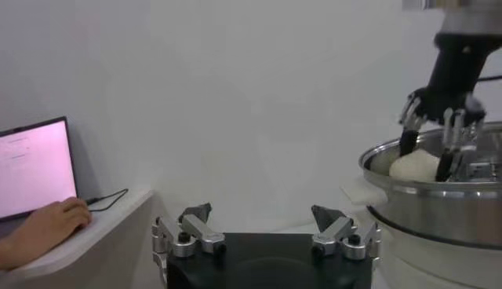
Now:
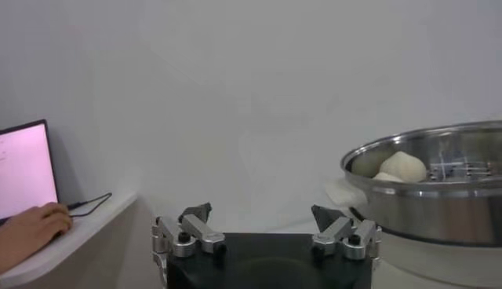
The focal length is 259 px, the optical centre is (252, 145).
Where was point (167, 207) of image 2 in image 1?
[182, 203]
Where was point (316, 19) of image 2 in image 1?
[333, 15]
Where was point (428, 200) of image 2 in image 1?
[452, 200]
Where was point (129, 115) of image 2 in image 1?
[145, 113]
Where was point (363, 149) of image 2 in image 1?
[382, 148]
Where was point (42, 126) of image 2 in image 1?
[63, 123]
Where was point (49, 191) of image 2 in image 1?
[68, 186]
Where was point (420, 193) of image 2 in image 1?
[444, 193]
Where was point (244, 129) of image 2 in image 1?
[258, 126]
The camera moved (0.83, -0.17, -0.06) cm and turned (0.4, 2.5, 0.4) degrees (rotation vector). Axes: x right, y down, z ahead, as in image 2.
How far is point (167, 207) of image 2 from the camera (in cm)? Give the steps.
In image 1: (182, 203)
Lens distortion: small
With the camera's turn undone = (182, 203) rotated by (-0.4, -2.5, -0.4) degrees = (170, 206)
Shift in x = 170 - 167 = 3 px, too small to triangulate
Depth ≈ 72.8 cm
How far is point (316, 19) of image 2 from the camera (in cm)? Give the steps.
In image 1: (333, 15)
Lens distortion: small
With the camera's turn undone = (333, 15) rotated by (-0.4, -2.5, -0.4) degrees = (320, 18)
Shift in x = 320 - 316 = 4 px, too small to triangulate
Depth ≈ 65.3 cm
